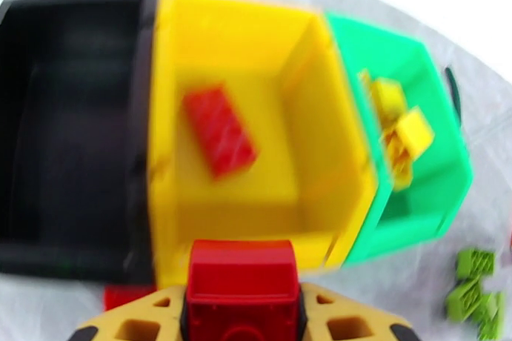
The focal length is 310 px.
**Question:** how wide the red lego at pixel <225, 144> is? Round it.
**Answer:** 3 centimetres

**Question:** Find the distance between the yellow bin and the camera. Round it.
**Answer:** 22 centimetres

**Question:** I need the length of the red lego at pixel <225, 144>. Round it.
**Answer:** 6 centimetres

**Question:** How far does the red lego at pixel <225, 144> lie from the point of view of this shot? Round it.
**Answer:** 21 centimetres

